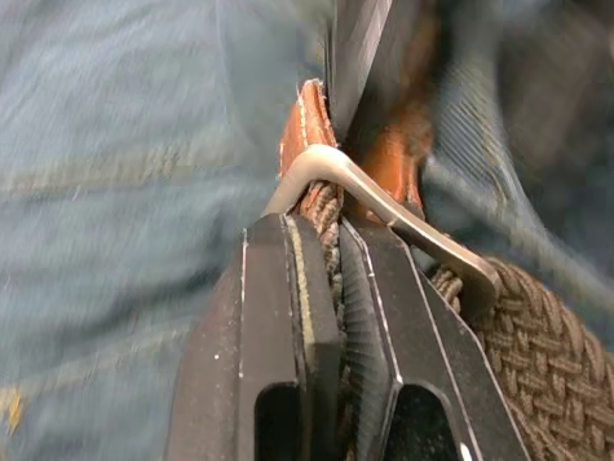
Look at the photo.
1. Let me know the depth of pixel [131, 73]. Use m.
Roughly 0.201m.
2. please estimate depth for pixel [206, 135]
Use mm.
Pixel [206, 135] sits about 178mm away.
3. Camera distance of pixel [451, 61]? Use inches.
About 4.7in from the camera.
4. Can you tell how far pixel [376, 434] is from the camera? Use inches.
I'd say 2.4in.
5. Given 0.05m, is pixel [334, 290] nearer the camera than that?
No
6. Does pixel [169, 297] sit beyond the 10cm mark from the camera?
Yes
